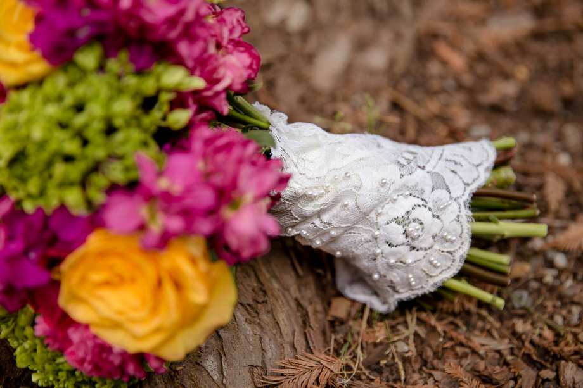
What's farther from the viewpoint: the point at (282, 40) or the lace wrap near (379, 206)?
The point at (282, 40)
What's farther from the viewpoint: the point at (365, 213) or the pink flower near (204, 195)?
The point at (365, 213)
What's farther from the viewpoint: the point at (115, 83) or the point at (324, 94)?
The point at (324, 94)
how far away is the yellow rose near (147, 294) from the camera in this shot
(in centimeters) Roughly is fine.
21cm
Can you estimate how far the pink flower near (204, 195) is from the lace wrap near (379, 206), in centimeters? Roughly is fine.
11cm
